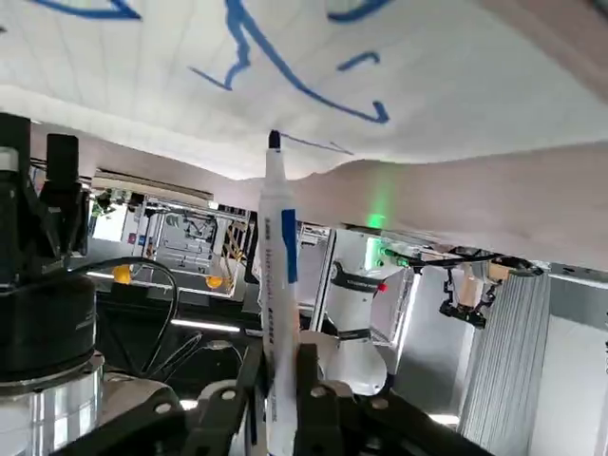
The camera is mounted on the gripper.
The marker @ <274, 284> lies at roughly 13 centimetres from the camera.
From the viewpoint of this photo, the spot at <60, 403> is 24 centimetres away.
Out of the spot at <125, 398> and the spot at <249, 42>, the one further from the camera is the spot at <125, 398>.
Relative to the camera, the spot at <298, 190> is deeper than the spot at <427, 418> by 29 centimetres.
